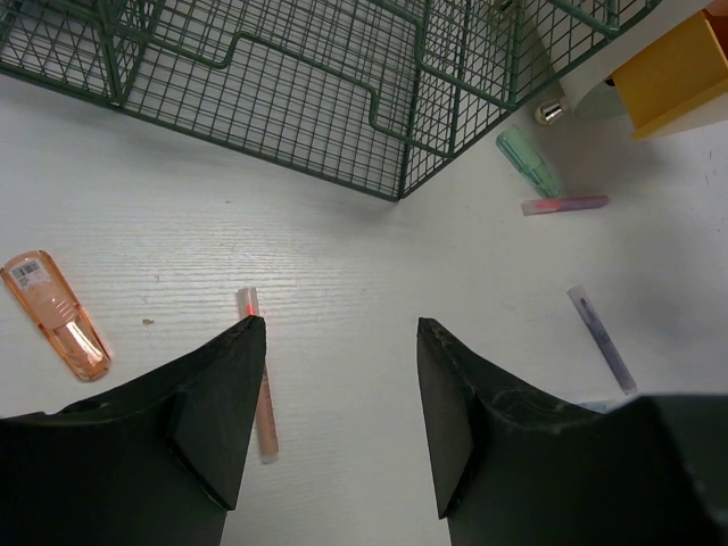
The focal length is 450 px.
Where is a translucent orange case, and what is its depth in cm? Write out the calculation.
Location: (34, 278)
Endpoints: (19, 256), (99, 377)
Span in pixels = sqrt((99 - 19)**2 + (377 - 256)**2) = 145 px
Actual span ~ 8.6 cm
Distance = focal length * actual span / span in pixels = 450 * 8.6 / 145 = 26.7 cm
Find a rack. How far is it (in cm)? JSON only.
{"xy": [256, 90], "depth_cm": 35.7}
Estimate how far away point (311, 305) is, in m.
0.338
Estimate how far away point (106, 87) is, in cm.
30.9
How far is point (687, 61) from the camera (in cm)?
32.1
